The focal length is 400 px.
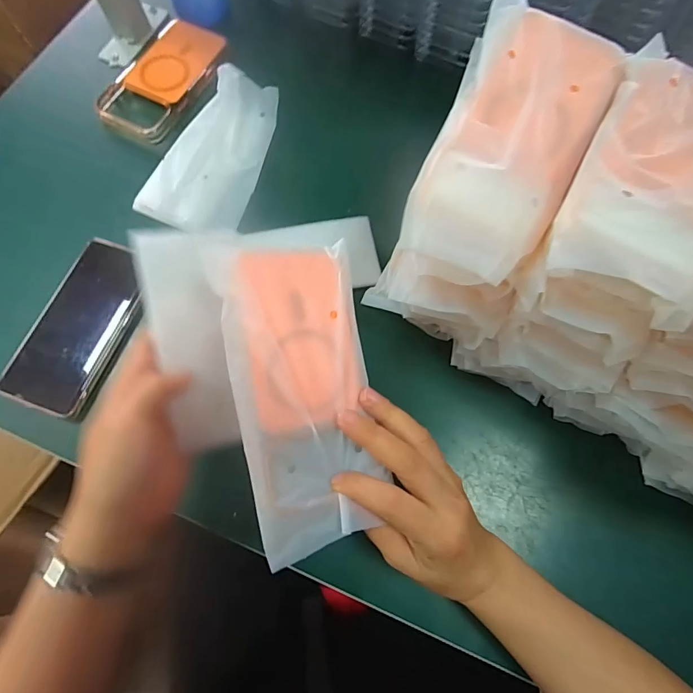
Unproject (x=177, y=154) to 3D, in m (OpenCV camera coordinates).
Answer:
(-0.172, -0.196, 0.411)

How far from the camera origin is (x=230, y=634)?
47.6cm

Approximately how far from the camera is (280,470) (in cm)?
24.1

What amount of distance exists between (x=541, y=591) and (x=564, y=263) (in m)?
0.23

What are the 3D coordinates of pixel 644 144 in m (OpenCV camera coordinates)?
(0.169, -0.115, 0.222)

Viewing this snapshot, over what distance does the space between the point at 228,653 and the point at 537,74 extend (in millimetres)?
622

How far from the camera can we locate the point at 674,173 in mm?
212

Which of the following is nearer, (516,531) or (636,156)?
(636,156)

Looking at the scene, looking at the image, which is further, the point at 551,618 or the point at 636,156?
the point at 551,618

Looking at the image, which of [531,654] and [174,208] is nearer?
[531,654]

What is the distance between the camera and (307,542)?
241 millimetres

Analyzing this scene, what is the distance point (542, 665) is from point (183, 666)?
1.261 ft

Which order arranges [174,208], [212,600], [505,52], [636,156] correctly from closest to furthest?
[636,156] < [505,52] < [174,208] < [212,600]

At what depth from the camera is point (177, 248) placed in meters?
0.28

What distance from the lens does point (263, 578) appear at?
50.8cm

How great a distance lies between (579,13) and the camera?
0.37m

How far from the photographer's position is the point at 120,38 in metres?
0.48

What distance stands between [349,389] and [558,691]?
0.24m

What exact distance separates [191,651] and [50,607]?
10.78 inches

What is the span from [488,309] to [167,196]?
1.079ft

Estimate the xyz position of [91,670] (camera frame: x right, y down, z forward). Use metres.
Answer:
(-0.165, 0.209, 0.266)

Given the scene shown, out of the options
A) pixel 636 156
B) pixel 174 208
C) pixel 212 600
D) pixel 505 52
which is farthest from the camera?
pixel 212 600

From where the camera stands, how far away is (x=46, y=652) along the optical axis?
0.25 m
